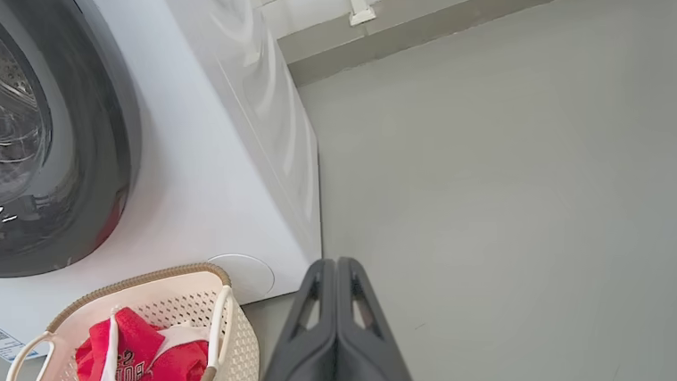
How far off is the surface at column 426, row 257 from whoever took this picture (centimetres)? Tell me briefly.
About 68.0 centimeters.
Quick check: how far is the surface at column 101, row 325 from the surface at column 202, row 183 (centimetres)? Tell me briefly.
Best guess: 25.2 centimeters.
I'd like the distance from the camera to the surface at column 56, row 174. [centimetres] Answer in a sentence.
The camera is 48.8 centimeters from the surface at column 56, row 174.
From the camera's viewpoint, is the surface at column 101, row 325 closer in than the surface at column 45, row 6? (yes/no)
No
what depth is the surface at column 361, row 68 at
[centimetres] Tell me briefly.
About 130.0 centimeters.
